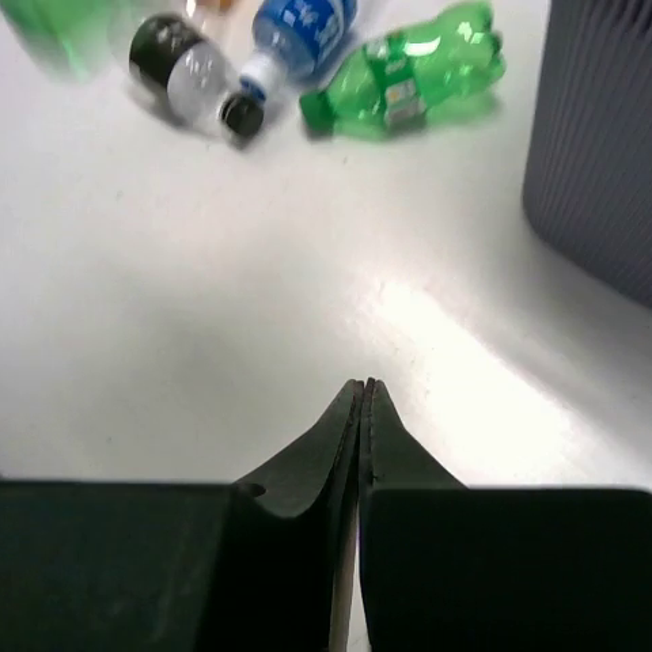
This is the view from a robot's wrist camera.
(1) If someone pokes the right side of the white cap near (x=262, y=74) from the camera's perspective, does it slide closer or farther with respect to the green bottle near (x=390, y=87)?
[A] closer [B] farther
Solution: B
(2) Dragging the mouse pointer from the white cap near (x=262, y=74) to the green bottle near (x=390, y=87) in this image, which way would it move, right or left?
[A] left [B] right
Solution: B
